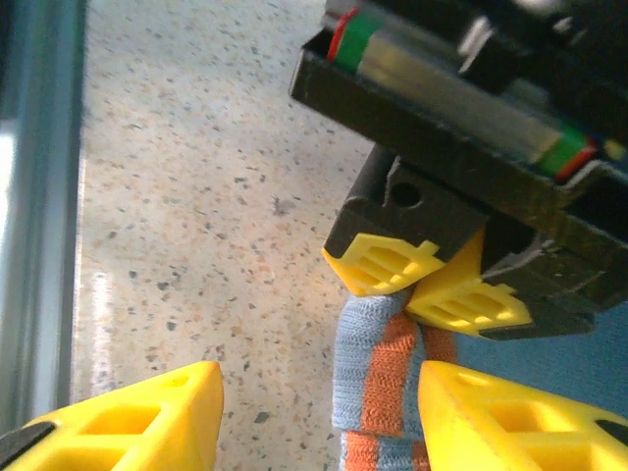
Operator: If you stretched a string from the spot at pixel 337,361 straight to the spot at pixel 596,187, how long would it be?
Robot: About 0.10 m.
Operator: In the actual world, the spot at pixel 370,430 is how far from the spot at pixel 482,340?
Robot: I get 0.07 m.
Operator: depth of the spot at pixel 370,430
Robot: 0.12 m or so.
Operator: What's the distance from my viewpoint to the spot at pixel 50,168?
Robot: Maybe 0.17 m.
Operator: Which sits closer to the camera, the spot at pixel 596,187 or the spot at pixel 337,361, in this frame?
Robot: The spot at pixel 596,187 is closer to the camera.
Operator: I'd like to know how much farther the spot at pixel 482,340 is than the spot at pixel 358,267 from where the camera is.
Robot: About 0.05 m further away.
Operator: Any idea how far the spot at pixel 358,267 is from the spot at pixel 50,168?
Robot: About 0.15 m apart.
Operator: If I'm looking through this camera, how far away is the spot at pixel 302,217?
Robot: Somewhere near 0.17 m.
